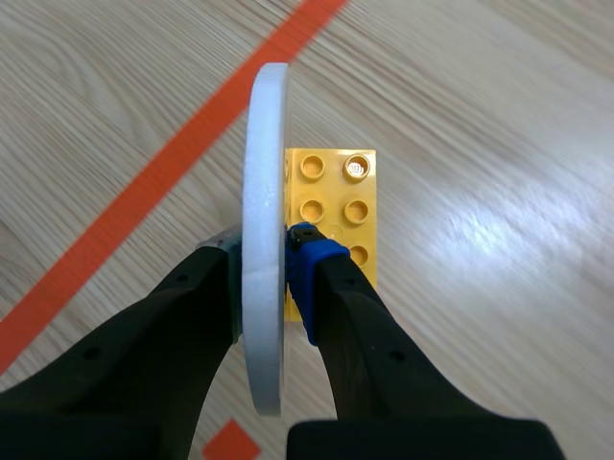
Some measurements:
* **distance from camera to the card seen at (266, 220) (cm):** 8.0
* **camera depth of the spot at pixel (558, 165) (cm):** 17.3
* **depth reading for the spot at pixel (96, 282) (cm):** 18.6
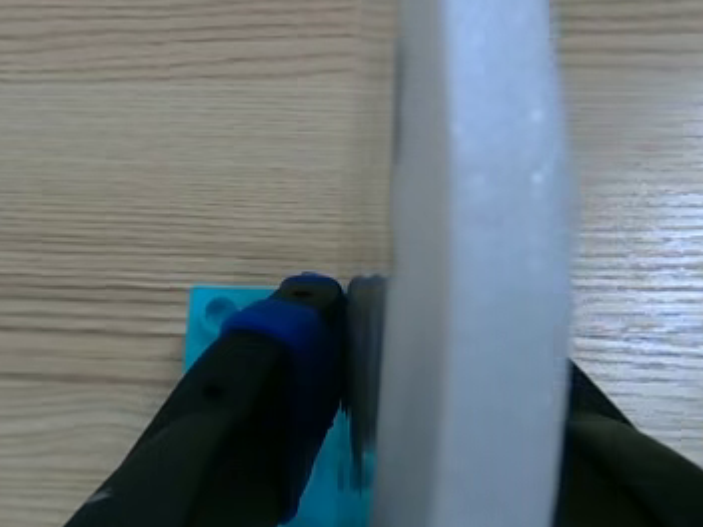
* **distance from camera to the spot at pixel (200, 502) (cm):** 9.2
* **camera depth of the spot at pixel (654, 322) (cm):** 19.1
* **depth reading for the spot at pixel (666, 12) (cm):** 22.1
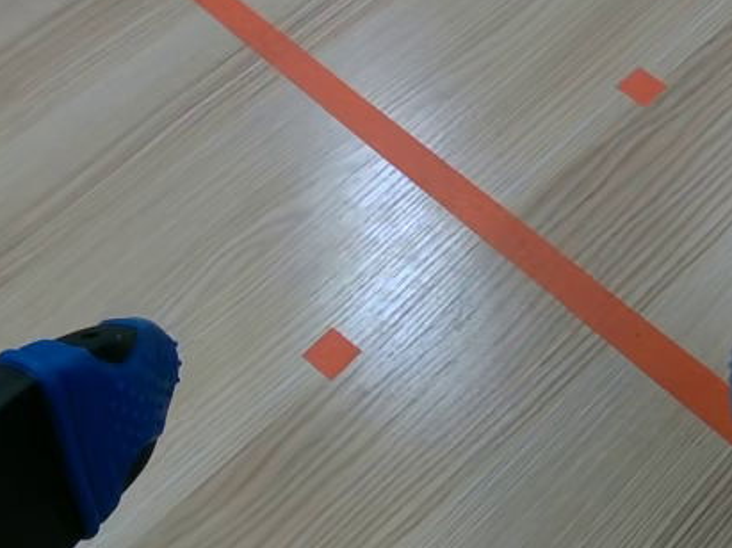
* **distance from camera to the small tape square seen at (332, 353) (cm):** 32.3
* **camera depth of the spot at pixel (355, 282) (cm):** 33.8
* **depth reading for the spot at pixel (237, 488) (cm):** 30.2
